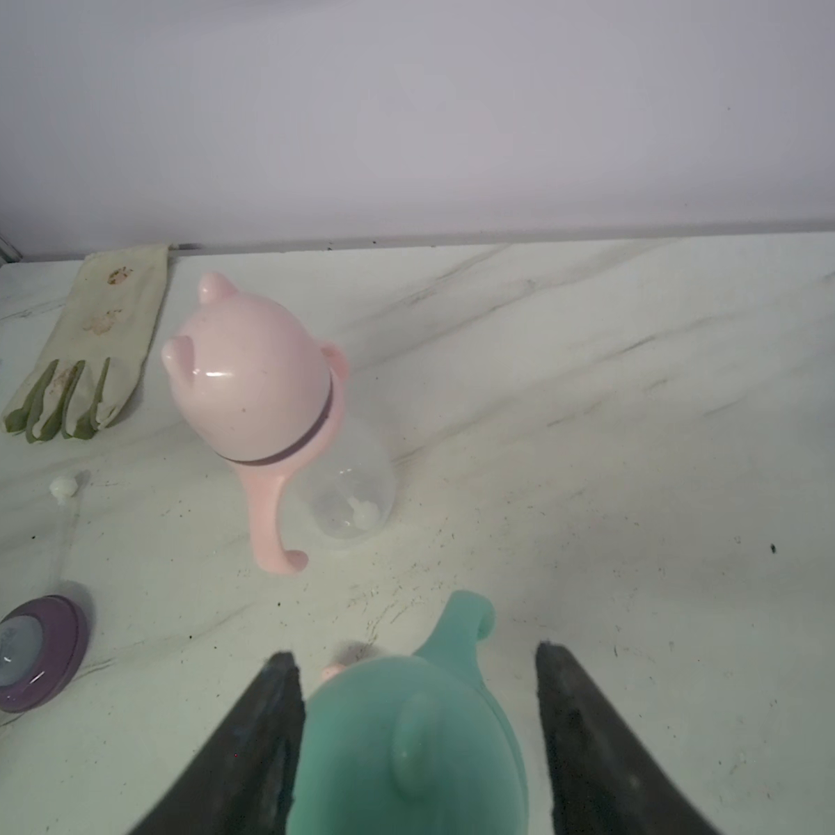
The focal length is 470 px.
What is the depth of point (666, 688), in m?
0.250
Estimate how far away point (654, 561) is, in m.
0.282
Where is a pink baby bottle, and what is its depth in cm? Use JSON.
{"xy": [254, 378], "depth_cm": 19.1}
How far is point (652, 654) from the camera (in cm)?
25.9
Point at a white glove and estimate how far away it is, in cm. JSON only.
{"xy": [78, 387], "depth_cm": 46.1}
